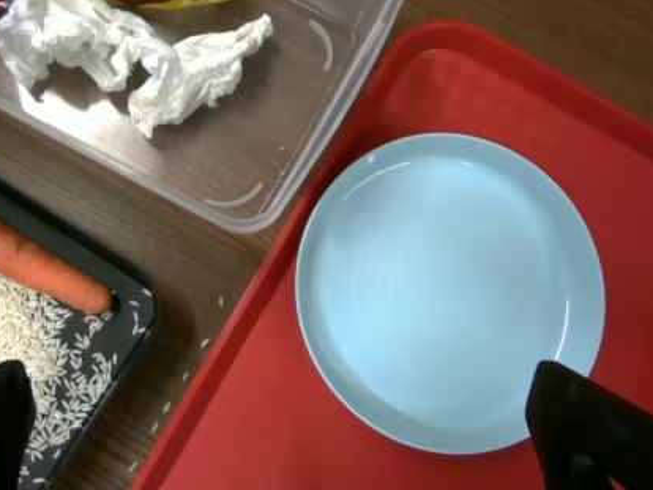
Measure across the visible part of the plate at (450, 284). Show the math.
True span ≈ 18.6 cm
Edge pixels: (340, 400), (553, 182)
Apparent span = √((553 − 340)² + (400 − 182)²) = 305 px
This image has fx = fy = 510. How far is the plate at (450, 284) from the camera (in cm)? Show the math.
Distance from the camera = focal length × true span / apparent span = 510 × 18.6 / 305 = 31.1 cm
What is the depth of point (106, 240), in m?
0.312
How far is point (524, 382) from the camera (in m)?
0.307
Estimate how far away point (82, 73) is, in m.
0.331
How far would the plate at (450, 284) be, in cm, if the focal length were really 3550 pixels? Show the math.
Distance from the camera = focal length × true span / apparent span = 3550 × 18.6 / 305 = 216.5 cm
